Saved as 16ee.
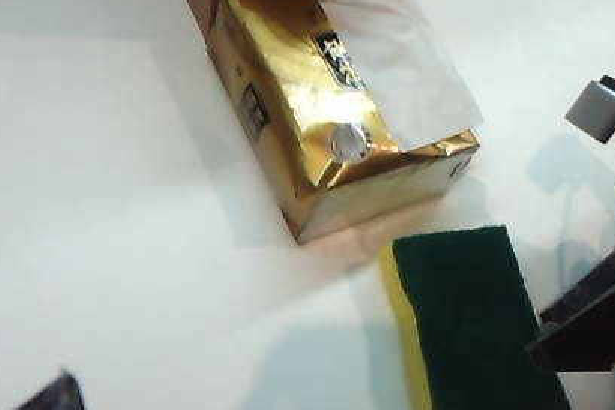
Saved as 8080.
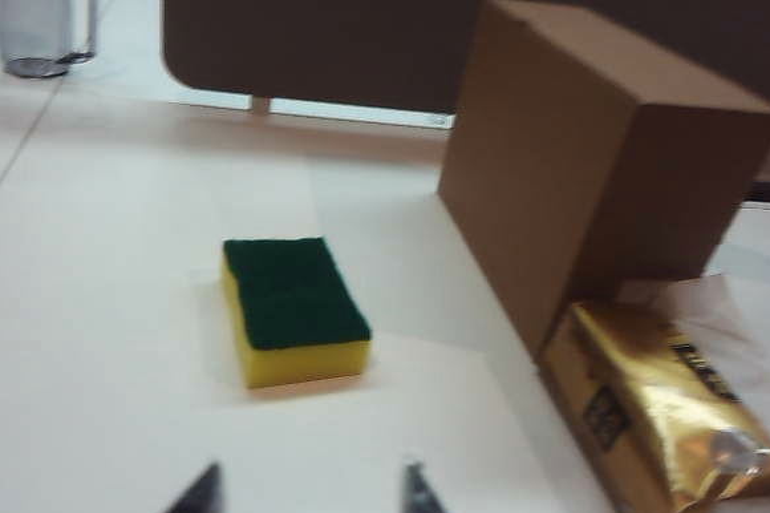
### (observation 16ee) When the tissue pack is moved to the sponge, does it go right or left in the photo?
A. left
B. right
B. right

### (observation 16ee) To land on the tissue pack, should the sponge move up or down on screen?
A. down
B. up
B. up

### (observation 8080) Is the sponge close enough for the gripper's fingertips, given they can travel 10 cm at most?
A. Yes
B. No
B. No

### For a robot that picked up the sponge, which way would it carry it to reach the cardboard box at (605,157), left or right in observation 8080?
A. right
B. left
A. right

